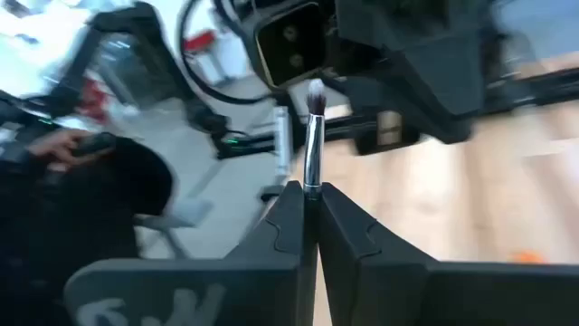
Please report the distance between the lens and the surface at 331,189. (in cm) Somewhere near 9.7 centimetres.
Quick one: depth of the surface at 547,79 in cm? Maybe 48.4 centimetres.
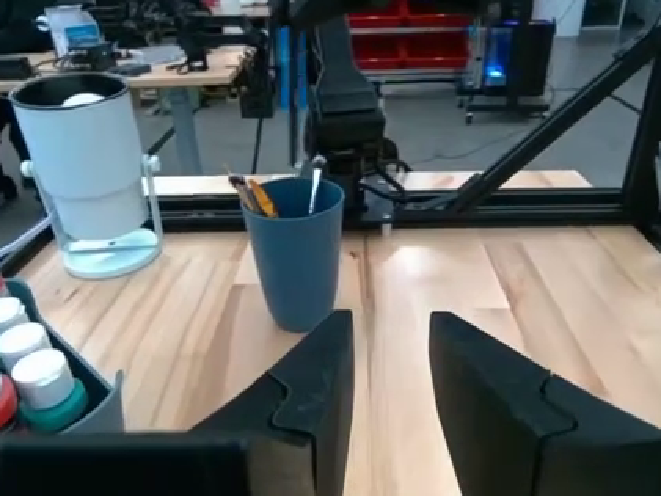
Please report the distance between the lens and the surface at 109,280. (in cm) Somewhere near 55.8 centimetres.
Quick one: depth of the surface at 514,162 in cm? Maybe 58.3 centimetres.
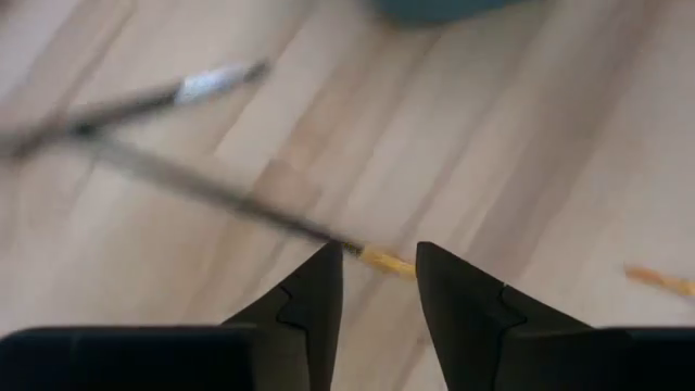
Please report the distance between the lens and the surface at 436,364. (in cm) Somewhere near 14.4 centimetres.
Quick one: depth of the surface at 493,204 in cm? Maybe 15.5 centimetres.
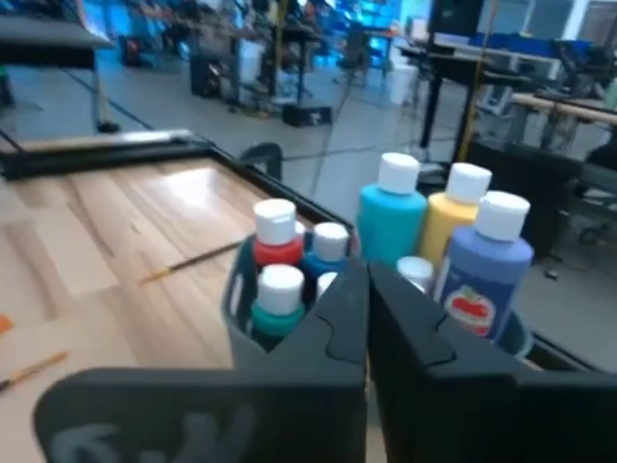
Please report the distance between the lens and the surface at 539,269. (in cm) Somewhere near 223.2 centimetres.
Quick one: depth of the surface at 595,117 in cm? Maybe 200.9 centimetres.
